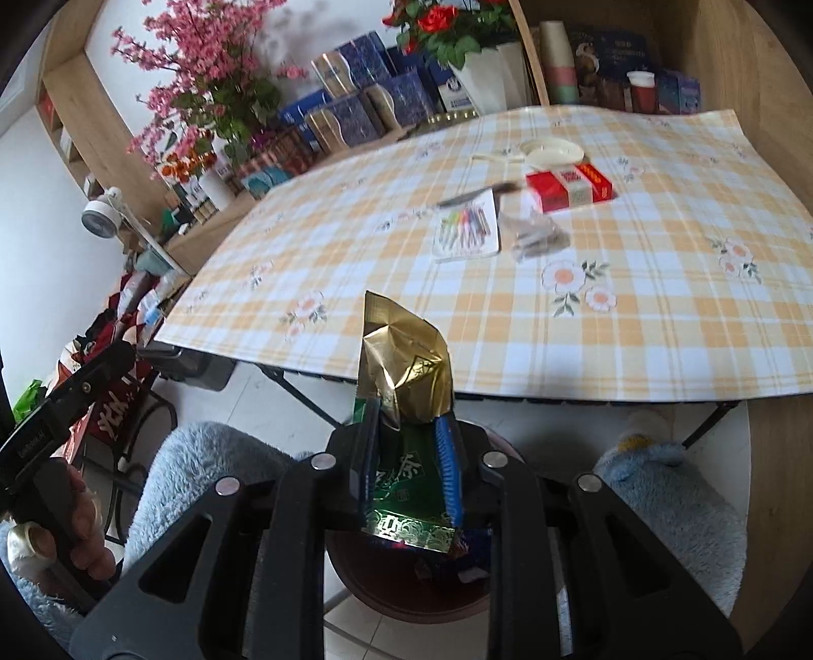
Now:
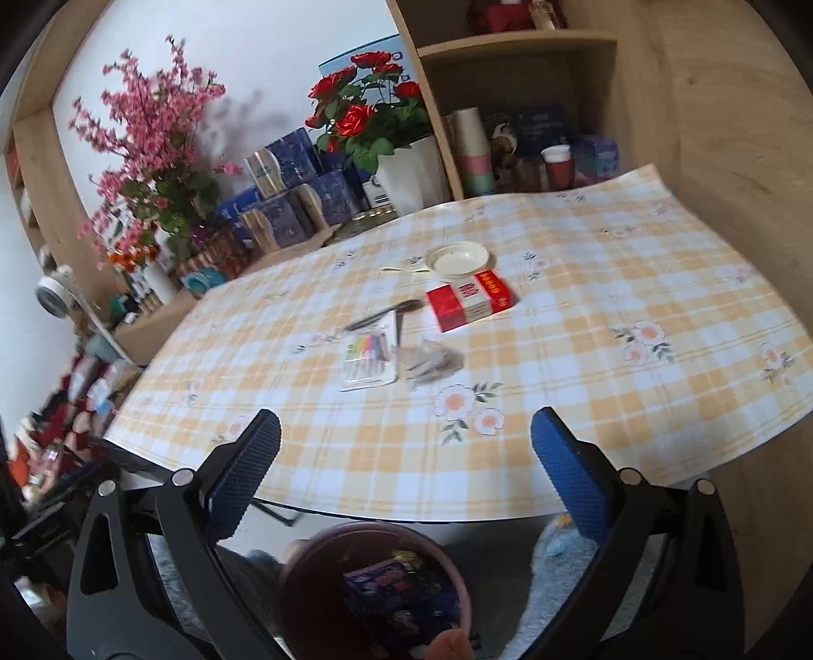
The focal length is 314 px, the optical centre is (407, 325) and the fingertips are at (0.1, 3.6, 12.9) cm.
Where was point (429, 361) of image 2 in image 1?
[537, 233]
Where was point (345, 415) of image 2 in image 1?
[442, 284]
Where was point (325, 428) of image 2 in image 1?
[419, 296]
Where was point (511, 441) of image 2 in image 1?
[624, 321]
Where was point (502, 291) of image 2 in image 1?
[604, 182]
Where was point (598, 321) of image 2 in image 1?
[695, 228]
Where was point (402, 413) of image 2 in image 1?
[509, 282]
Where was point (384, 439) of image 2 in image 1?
[490, 308]
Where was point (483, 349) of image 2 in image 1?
[588, 232]
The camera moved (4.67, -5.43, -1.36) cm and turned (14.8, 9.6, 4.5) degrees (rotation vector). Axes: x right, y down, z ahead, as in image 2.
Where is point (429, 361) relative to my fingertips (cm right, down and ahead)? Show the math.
Match in image 1: (537, 233)
Lens distortion: too large to triangulate
Depth ≈ 32.3 cm
Right of the camera = (x − centre x) × depth / focal length = (429 − 407) × 32.3 / 314 = 2.3 cm
Down from the camera = (y − centre y) × depth / focal length = (361 − 325) × 32.3 / 314 = 3.7 cm
From the fingertips = (right, down, depth) − fingertips = (2.3, 3.7, 32.3) − (0.1, 3.6, 12.9) = (2.2, 0.1, 19.4) cm
Would closing now pinch that exact spot? no
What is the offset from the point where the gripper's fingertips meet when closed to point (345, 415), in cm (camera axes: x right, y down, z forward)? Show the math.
Match in image 1: (442, 284)
Lens distortion: too large to triangulate
Depth ≈ 30.1 cm
Right of the camera ≈ -6.2 cm
Down from the camera ≈ 9.0 cm
From the fingertips = (right, down, depth) − fingertips = (-6.2, 9.0, 30.1) − (0.1, 3.6, 12.9) = (-6.3, 5.4, 17.2) cm
Would closing now pinch that exact spot? no
